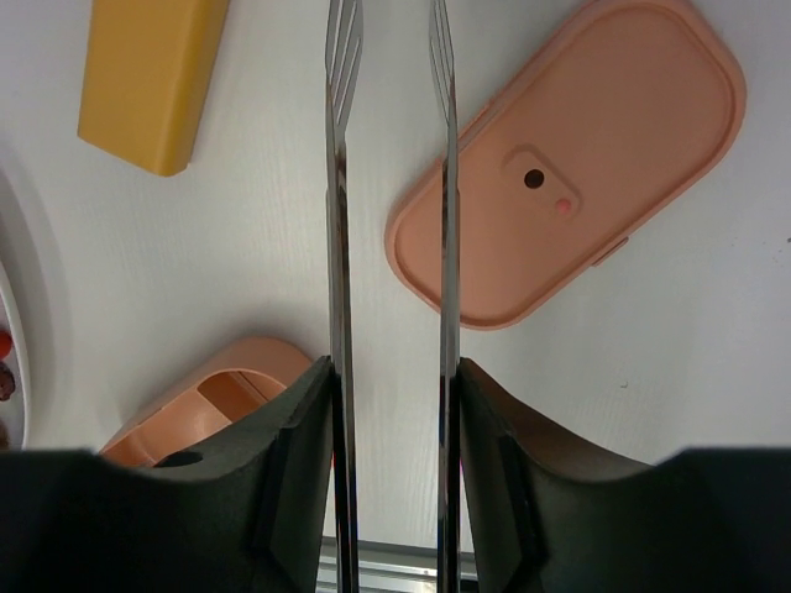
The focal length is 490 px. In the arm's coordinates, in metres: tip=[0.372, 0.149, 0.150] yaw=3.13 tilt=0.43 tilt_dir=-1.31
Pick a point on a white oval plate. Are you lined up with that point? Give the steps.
White oval plate: pixel (15, 410)
Where the gripper would land: (426, 230)
Gap right in the picture ≈ -0.306 m
Gap up in the picture ≈ -0.148 m
Picture right, in the arm's axes = (cos(yaw), sin(yaw)) = (cos(3.13), sin(3.13)) = (-1.000, 0.012)
Picture up, in the arm's axes = (-sin(yaw), cos(yaw)) = (-0.012, -1.000)
Move = gap right * picture right + gap up * picture up = -0.306 * (-1.000, 0.012) + (-0.148) * (-0.012, -1.000) = (0.308, 0.144) m
Target = tip + move = (0.372, 0.149) + (0.308, 0.144) = (0.680, 0.293) m
Distance to move = sqrt(0.308^2 + 0.144^2) = 0.340 m
Lined up (within 0.02 m)? 0.340 >= 0.02, so no
